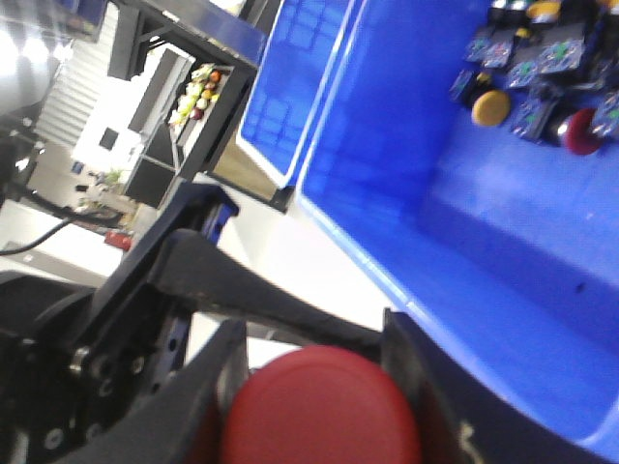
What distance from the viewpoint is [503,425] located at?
69mm

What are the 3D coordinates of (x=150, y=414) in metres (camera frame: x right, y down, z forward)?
(-0.024, 0.030, 0.075)

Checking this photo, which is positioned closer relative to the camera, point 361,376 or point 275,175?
point 361,376

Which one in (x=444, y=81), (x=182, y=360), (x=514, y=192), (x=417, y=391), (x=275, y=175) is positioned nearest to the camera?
(x=417, y=391)

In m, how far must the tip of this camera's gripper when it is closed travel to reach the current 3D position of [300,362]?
0.025

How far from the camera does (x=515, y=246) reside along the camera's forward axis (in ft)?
1.473

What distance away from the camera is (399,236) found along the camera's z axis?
0.514 meters

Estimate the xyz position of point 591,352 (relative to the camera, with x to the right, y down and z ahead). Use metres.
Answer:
(0.204, 0.094, 0.344)

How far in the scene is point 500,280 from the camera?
17.73 inches

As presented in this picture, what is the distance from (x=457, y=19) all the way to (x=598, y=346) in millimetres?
371

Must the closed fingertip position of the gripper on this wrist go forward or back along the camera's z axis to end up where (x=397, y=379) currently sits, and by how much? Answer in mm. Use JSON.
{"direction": "back", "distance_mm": 19}

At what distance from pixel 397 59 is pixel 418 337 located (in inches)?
19.16

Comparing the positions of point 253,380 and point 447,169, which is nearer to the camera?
point 253,380

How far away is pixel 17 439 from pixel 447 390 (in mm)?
120

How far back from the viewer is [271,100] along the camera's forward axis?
961mm

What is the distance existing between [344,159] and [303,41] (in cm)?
48.3

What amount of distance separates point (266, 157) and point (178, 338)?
64.0cm

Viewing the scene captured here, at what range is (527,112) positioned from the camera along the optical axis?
1.462 feet

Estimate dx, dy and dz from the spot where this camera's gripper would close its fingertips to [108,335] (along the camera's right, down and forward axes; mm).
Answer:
(-65, 4, 34)

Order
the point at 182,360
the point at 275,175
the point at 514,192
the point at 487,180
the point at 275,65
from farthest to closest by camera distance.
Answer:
1. the point at 275,65
2. the point at 275,175
3. the point at 487,180
4. the point at 514,192
5. the point at 182,360

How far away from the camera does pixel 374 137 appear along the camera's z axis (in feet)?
1.819

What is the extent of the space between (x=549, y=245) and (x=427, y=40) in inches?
10.40

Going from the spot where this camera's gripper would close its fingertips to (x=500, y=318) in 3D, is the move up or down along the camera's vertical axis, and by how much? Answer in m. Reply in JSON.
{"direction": "down", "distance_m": 0.037}

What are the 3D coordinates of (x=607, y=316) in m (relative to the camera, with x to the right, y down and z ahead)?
(0.221, 0.070, 0.352)

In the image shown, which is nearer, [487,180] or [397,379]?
[397,379]

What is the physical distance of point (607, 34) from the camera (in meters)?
0.386

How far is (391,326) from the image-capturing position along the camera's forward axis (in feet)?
0.344
